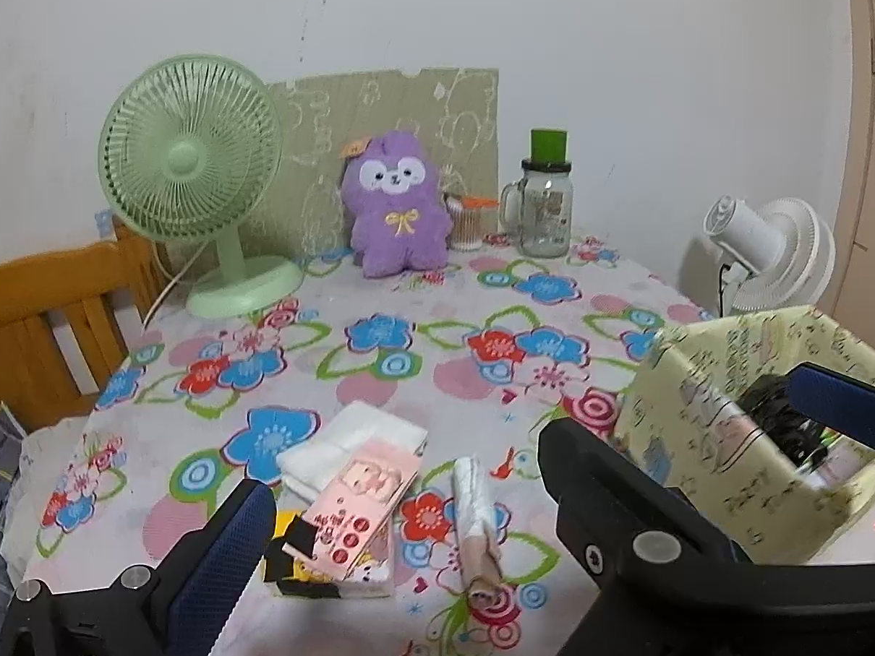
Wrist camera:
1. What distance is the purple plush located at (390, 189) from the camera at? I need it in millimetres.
558 mm.
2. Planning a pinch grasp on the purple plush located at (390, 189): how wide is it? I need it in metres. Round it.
0.12 m.
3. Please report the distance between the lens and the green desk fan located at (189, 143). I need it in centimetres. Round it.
35 cm.
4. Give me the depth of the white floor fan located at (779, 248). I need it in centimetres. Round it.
67 cm.
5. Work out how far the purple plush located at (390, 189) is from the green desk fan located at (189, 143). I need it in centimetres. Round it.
27 cm.
